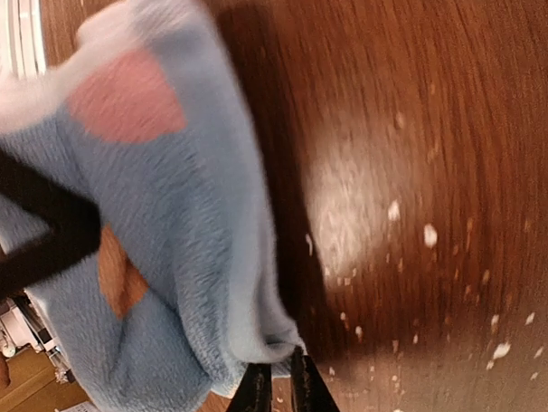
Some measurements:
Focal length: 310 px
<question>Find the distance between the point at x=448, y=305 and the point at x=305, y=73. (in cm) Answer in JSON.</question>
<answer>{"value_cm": 6.4}</answer>
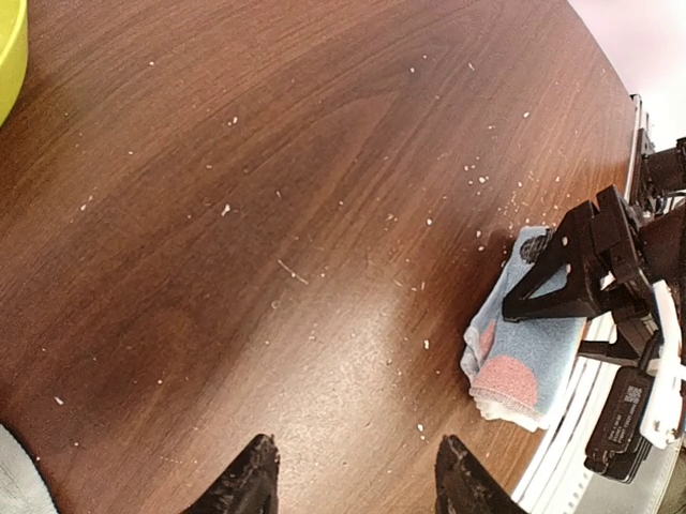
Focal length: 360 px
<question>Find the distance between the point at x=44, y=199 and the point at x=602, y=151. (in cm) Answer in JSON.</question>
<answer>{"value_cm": 50.7}</answer>
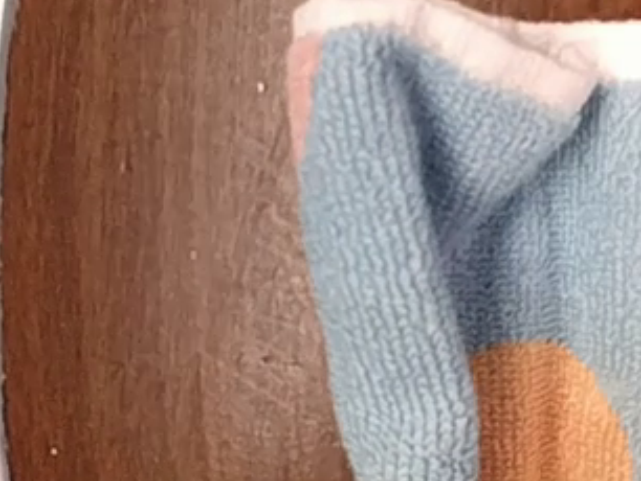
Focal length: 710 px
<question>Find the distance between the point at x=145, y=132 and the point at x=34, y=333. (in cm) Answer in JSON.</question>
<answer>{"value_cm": 5.3}</answer>
